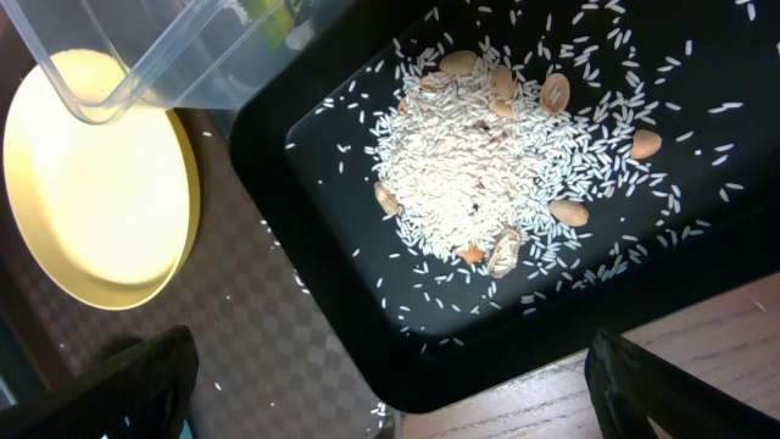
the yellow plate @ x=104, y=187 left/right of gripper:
Left.
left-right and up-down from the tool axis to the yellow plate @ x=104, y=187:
Left 22.0 centimetres, down 3.3 centimetres.
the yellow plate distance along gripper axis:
21.2 centimetres.
